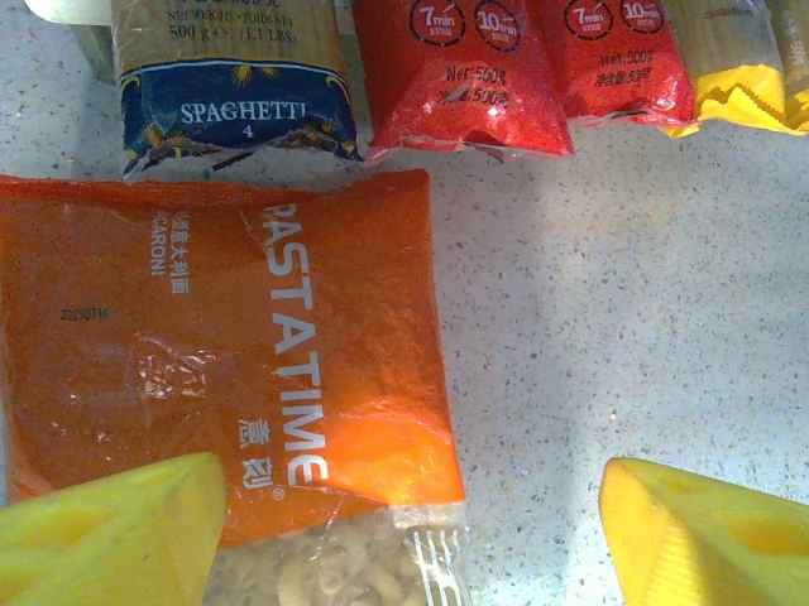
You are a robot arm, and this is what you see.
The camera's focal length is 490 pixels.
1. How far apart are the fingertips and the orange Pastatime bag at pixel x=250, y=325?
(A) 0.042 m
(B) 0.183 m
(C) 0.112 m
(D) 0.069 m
(C)
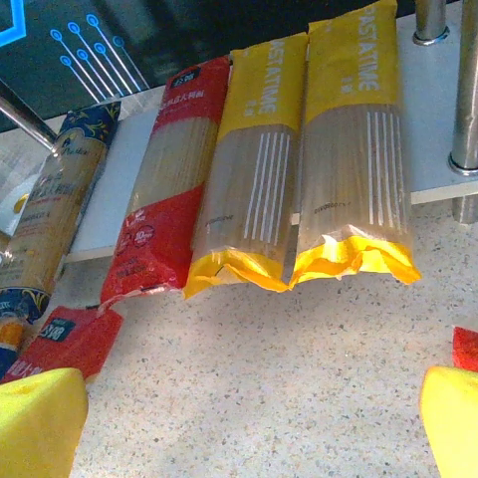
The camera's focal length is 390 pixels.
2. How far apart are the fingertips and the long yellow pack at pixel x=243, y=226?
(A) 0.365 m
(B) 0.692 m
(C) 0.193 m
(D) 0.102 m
(C)
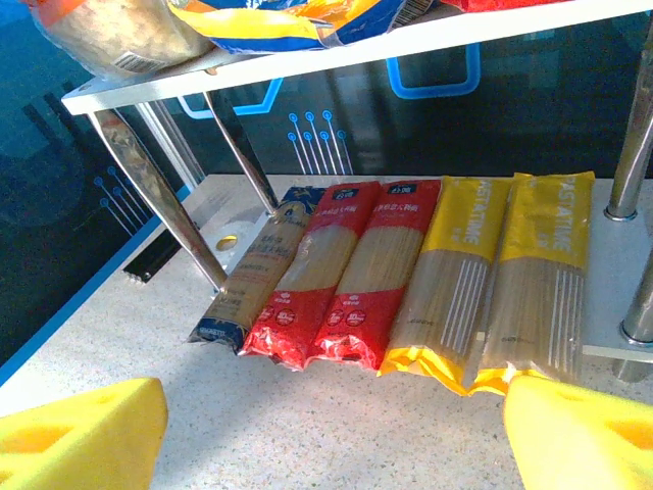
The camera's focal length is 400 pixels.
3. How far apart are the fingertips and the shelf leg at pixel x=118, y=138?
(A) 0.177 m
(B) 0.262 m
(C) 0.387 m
(C)
